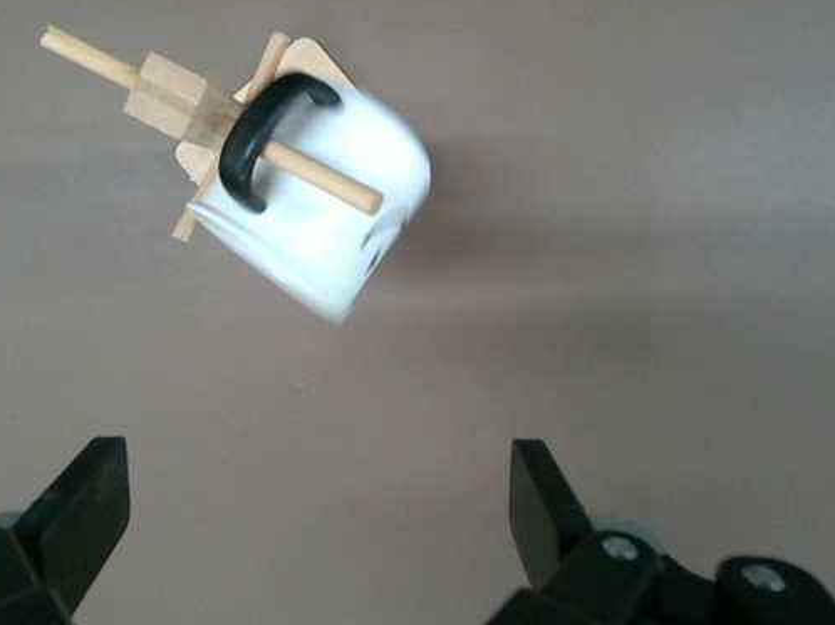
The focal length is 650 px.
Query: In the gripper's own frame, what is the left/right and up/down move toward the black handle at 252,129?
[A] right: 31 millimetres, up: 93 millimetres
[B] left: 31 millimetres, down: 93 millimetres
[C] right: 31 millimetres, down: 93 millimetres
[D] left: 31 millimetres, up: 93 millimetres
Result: D
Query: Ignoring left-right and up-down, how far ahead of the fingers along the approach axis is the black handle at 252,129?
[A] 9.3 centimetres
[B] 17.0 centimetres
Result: A
